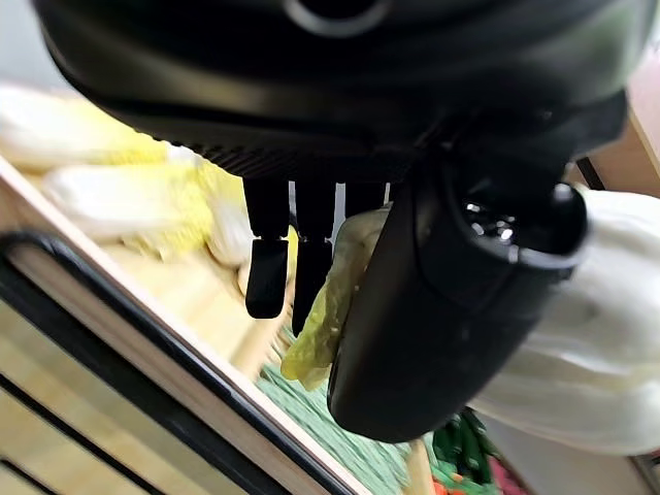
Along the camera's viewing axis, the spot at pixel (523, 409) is 83mm out.
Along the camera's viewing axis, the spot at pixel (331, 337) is 96mm out.
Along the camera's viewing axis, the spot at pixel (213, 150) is 69mm out.
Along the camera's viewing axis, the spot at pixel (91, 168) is 337mm out.
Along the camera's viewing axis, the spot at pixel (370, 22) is 38mm out.
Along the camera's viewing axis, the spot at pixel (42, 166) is 300mm out.
